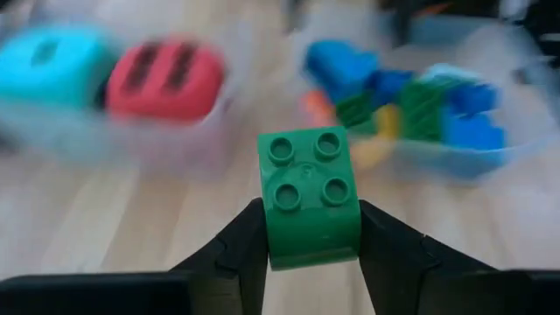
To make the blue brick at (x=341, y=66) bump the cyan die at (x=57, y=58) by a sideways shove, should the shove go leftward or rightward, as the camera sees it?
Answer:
leftward
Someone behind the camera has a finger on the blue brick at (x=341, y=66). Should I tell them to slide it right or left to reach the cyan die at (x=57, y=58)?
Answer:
left
